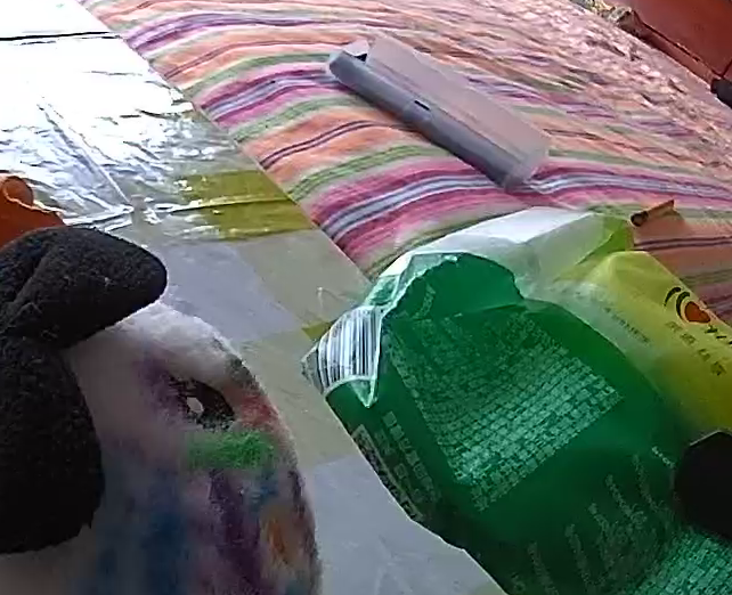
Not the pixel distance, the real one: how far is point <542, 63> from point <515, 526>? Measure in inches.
Around 33.6 inches

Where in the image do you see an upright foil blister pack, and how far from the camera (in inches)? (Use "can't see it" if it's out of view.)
can't see it

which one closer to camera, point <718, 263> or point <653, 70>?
Point <718, 263>

